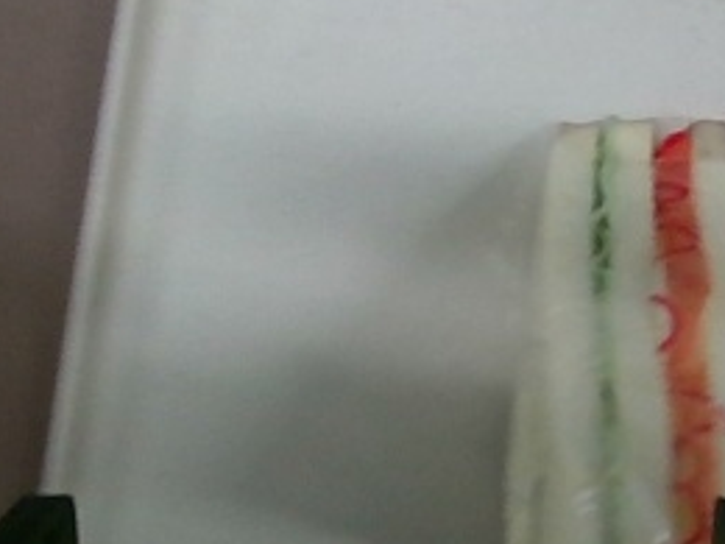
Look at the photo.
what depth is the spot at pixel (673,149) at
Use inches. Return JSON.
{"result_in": 10.6}
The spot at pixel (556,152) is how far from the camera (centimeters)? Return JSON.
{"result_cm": 27.9}
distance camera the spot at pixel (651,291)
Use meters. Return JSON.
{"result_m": 0.249}
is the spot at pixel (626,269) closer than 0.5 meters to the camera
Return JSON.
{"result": true}
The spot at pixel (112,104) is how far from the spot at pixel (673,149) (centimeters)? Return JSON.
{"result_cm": 15.0}
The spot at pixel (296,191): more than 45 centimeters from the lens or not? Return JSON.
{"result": false}
